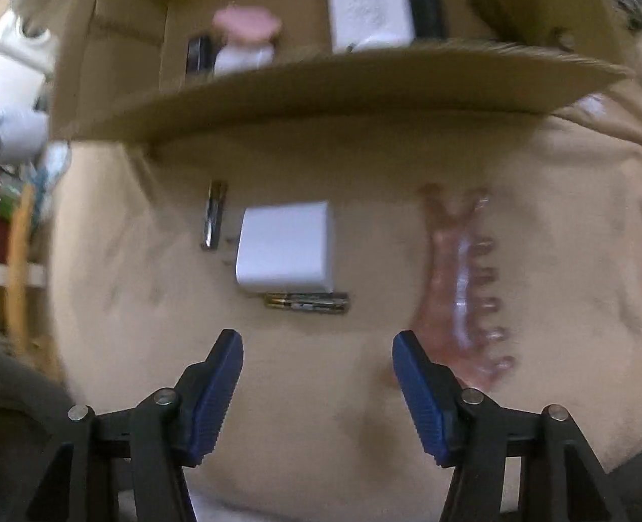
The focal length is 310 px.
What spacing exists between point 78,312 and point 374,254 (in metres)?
0.257

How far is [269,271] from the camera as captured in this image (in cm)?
13.6

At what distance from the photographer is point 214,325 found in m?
0.171

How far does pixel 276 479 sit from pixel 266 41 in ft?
0.874

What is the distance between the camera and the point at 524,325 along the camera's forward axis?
12.3 cm

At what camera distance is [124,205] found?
20.4 centimetres

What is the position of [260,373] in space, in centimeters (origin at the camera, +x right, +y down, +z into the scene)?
(-3.3, 6.1, 16.0)

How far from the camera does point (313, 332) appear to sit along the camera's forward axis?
6.07 inches

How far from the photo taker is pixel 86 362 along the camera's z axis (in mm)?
205

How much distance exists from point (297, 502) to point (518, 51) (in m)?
0.233

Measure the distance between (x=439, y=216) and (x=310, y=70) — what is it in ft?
0.301

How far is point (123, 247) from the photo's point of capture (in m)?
0.199

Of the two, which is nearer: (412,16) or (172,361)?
(412,16)

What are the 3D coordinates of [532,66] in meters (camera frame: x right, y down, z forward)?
(0.068, -0.062, 0.067)

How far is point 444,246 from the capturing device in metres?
0.141

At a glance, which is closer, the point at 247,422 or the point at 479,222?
the point at 479,222

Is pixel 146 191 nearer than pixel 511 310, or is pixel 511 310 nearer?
pixel 511 310

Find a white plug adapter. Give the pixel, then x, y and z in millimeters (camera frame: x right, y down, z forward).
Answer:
[287, 246], at (-15, -6, 138)
